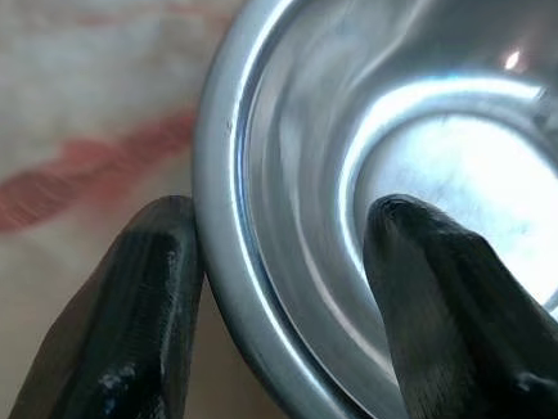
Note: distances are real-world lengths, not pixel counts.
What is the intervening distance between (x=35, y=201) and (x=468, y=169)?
118mm

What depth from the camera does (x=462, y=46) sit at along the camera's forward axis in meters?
0.140

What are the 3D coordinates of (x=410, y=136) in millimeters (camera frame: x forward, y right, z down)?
(147, 36, -20)

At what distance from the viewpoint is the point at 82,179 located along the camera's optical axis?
0.458ft

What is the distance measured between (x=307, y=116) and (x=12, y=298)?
86mm

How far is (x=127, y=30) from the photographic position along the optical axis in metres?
0.157

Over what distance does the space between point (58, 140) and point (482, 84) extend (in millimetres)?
119

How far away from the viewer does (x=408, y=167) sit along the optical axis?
145 millimetres

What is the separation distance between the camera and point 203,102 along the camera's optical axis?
3.86 inches

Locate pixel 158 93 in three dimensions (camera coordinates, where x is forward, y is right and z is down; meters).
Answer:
(0.149, -0.035, -0.034)

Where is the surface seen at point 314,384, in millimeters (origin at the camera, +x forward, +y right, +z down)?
(83, 5, 27)

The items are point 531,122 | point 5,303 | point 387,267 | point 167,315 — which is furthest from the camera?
point 531,122

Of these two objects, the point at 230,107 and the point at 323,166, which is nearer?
the point at 230,107

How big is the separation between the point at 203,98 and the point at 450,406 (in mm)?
65

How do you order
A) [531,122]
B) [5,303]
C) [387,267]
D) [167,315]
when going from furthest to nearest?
[531,122]
[5,303]
[387,267]
[167,315]

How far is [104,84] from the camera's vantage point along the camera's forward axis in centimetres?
15.0

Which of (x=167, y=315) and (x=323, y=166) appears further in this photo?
(x=323, y=166)

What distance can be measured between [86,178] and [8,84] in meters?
0.041

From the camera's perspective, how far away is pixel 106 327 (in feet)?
0.204

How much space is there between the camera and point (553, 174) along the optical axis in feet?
0.485

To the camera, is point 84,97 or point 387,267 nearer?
point 387,267

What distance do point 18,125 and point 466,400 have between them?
134 millimetres

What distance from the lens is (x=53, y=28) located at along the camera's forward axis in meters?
0.157
